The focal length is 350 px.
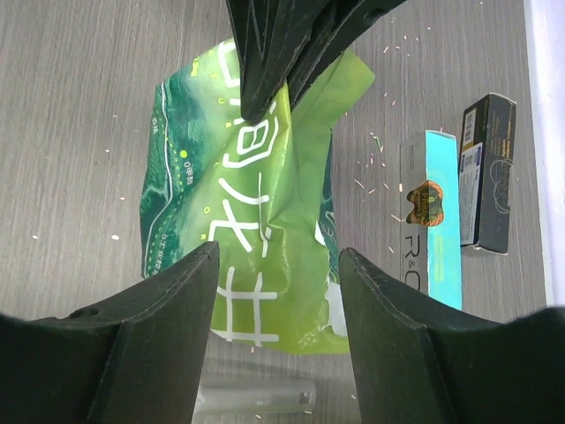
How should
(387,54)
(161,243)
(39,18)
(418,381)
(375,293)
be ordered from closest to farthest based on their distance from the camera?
(418,381), (375,293), (161,243), (39,18), (387,54)

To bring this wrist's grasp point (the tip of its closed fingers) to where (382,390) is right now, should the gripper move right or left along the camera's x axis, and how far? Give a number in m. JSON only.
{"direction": "right", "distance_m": 0.027}

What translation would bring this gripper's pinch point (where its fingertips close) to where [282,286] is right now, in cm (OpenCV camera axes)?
(0.2, 1.5, 0.4)

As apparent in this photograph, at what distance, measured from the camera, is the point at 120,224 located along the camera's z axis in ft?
1.02

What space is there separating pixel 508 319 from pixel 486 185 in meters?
0.17

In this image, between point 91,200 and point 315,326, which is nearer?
point 315,326

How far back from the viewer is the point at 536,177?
1.535 feet

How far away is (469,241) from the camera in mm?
375

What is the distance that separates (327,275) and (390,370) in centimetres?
8.9

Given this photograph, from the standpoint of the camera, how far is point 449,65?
0.45 metres

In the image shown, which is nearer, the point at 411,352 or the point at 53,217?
the point at 411,352

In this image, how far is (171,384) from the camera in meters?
0.09

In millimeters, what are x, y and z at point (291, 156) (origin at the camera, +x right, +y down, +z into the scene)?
(4, -26, 165)

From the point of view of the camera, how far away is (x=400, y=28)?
44.0 cm

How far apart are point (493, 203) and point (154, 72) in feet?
1.25

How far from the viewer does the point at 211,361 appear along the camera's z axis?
1.029 feet

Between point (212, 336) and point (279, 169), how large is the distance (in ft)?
0.71

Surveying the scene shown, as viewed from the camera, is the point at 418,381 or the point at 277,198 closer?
the point at 418,381

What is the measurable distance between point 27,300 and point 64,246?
0.166ft

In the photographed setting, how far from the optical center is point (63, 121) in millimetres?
310

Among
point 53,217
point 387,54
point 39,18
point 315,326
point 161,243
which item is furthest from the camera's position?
point 387,54

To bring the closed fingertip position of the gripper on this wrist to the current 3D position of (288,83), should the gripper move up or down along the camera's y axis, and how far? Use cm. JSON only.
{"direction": "up", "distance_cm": 8.1}

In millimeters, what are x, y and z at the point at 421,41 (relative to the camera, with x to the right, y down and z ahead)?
(179, -221, 447)

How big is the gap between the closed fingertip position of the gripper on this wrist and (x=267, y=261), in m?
0.01

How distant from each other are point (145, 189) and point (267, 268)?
0.12 meters

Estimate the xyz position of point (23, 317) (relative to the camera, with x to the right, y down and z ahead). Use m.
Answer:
(-0.212, 0.086, 0.279)

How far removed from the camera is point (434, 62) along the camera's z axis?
0.45 meters
